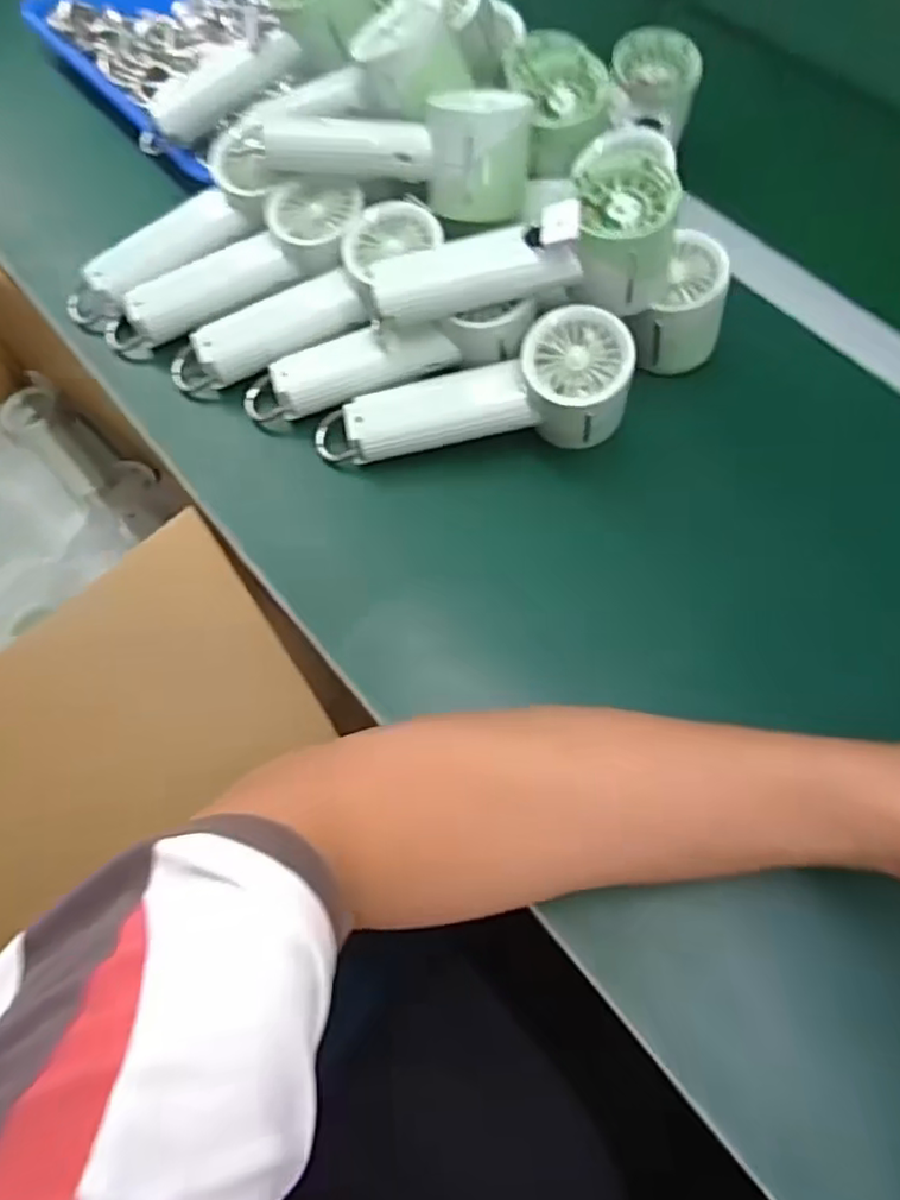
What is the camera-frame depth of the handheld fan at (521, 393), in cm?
46.2
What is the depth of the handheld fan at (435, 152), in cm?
47.6
